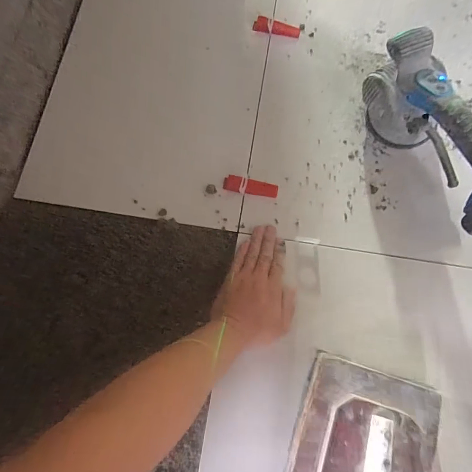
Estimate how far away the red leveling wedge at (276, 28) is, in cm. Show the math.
Edge pixels: (253, 22), (300, 32)
Physical span ≈ 8.7 cm
Span in pixels = √((300 − 253)² + (32 − 22)²) = 48 px
Focal length ≈ 320 px
Distance from the camera = focal length × physical span ÷ span in pixels = 320 × 8.7 ÷ 48 = 58.0 cm
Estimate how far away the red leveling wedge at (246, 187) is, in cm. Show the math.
Edge pixels: (223, 181), (277, 193)
Physical span ≈ 8.9 cm
Span in pixels = √((277 − 223)² + (193 − 181)²) = 55 px
Distance from the camera = focal length × physical span ÷ span in pixels = 320 × 8.9 ÷ 55 = 51.8 cm
